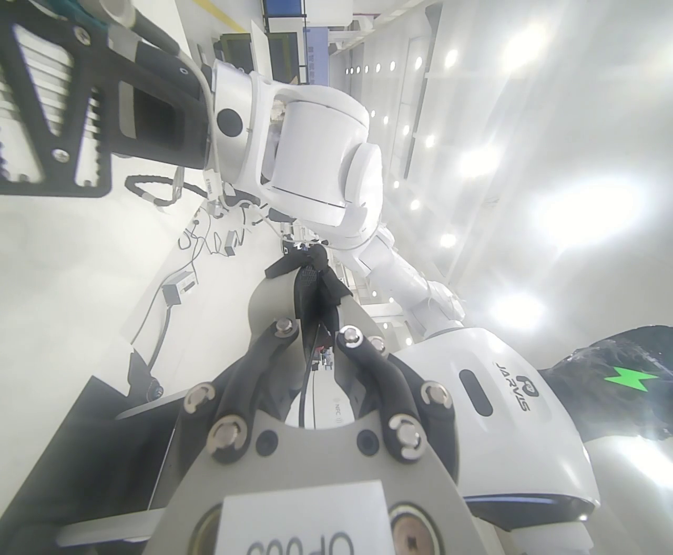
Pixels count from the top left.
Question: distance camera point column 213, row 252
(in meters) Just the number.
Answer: 2.06

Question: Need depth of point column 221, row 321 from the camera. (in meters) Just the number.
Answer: 2.06

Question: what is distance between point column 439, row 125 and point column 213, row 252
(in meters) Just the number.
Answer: 4.90

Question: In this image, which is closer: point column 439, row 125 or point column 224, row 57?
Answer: point column 224, row 57

